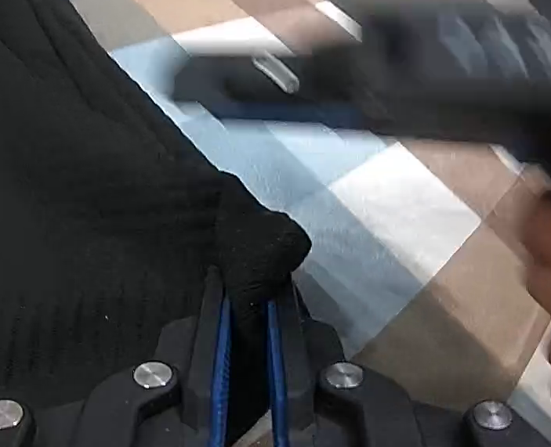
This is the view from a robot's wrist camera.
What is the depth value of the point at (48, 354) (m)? The point at (48, 354) sits about 0.135 meters away.
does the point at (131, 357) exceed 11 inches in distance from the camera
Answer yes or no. No.
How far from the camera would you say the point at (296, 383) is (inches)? Close to 3.4 inches.
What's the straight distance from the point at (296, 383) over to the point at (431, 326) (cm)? 14.5 centimeters or so.
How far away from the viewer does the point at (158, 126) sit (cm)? It's 20.2 centimeters away.
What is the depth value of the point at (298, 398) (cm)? Estimated at 8.3 centimeters.
